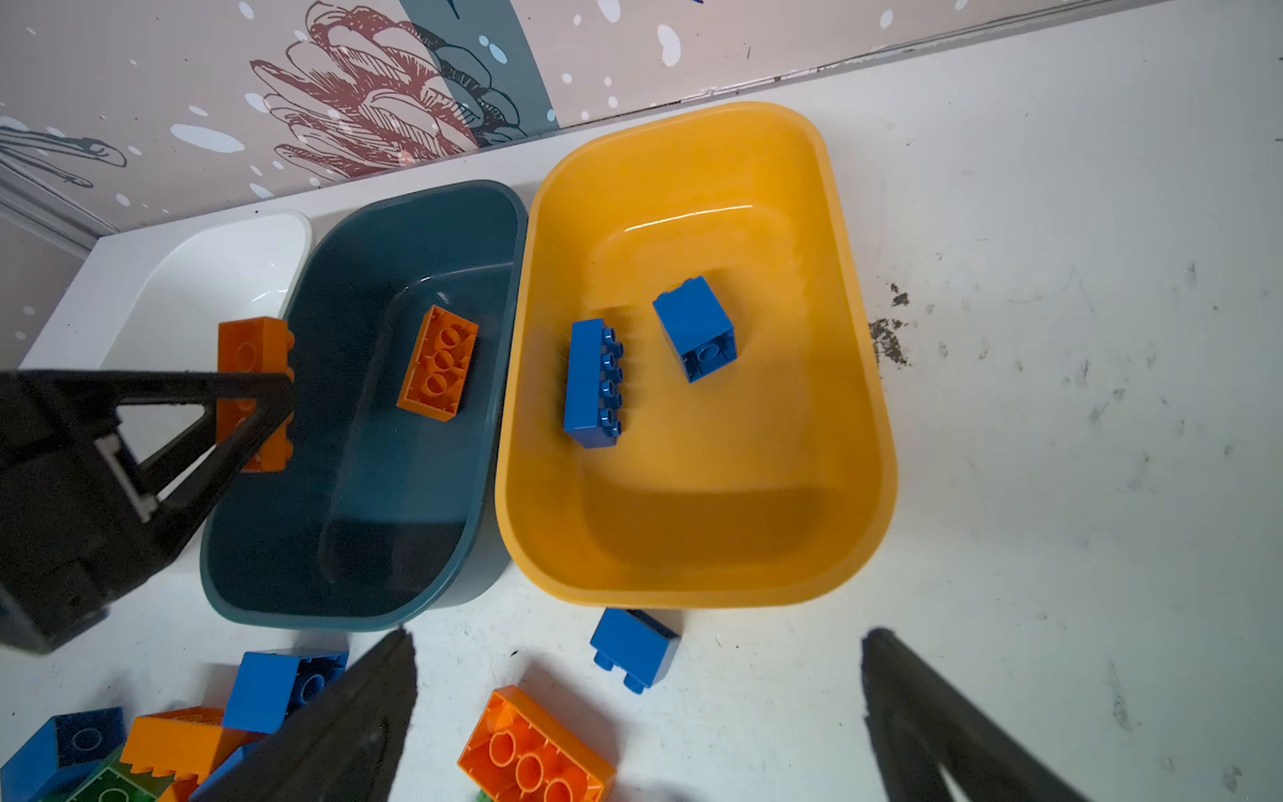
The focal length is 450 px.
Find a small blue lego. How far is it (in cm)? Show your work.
Location: (636, 649)
Opposite edges: (598, 624), (666, 669)
Size in pixels = sqrt((666 - 598)^2 + (669 - 624)^2) = 82 px
True size ≈ 3.4 cm
Distance from the camera = focal length * true size / size in pixels = 450 * 3.4 / 82 = 18.7 cm
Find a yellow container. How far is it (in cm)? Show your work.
Location: (699, 543)
Opposite edges: (689, 113), (700, 608)
Size in pixels = sqrt((700 - 689)^2 + (608 - 113)^2) = 495 px
True size ≈ 24.4 cm
Distance from the camera = focal length * true size / size in pixels = 450 * 24.4 / 495 = 22.2 cm
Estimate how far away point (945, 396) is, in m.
0.229
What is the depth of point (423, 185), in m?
0.412
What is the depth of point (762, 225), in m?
0.291
